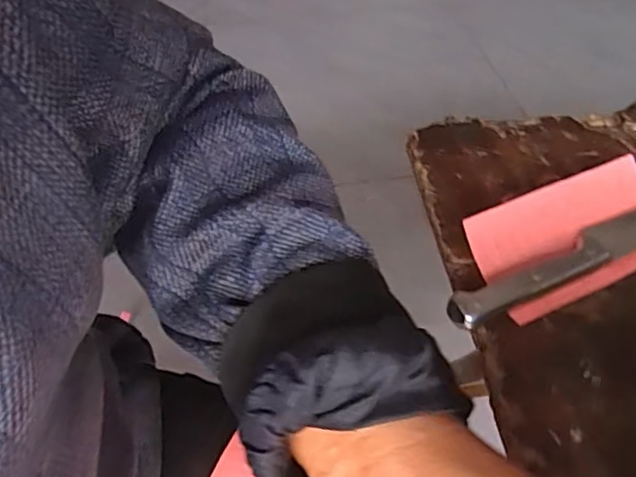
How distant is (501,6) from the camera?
1.890 meters

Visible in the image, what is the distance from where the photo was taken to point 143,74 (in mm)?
264

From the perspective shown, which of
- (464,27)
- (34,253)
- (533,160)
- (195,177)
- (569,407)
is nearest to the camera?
(34,253)

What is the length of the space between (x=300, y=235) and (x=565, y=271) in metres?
0.189

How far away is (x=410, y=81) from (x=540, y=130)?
4.075 ft

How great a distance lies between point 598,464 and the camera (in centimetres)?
30.0

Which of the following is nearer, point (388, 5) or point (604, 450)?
point (604, 450)

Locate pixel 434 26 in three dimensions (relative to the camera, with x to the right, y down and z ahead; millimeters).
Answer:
(388, -706, 1906)

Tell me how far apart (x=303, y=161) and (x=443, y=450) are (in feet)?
0.519

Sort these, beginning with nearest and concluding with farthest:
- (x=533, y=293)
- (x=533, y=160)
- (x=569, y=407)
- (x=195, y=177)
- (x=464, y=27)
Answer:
(x=195, y=177) < (x=569, y=407) < (x=533, y=293) < (x=533, y=160) < (x=464, y=27)

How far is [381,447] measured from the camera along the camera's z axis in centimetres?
22.4

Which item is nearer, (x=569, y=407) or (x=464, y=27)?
(x=569, y=407)

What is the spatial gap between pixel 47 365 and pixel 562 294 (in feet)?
0.961

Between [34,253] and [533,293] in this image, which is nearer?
[34,253]

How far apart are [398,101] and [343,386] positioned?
59.37 inches

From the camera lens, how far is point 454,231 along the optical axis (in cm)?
40.5

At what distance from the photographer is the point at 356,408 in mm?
229

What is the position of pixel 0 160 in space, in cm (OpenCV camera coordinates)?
(-9.6, -2.4, 19.0)

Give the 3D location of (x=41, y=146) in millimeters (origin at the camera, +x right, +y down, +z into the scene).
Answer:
(-87, -30, 199)

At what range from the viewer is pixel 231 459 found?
409 millimetres

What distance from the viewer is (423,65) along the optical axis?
1885 millimetres

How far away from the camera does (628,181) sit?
41.4 centimetres

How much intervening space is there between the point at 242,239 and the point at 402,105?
1.438m
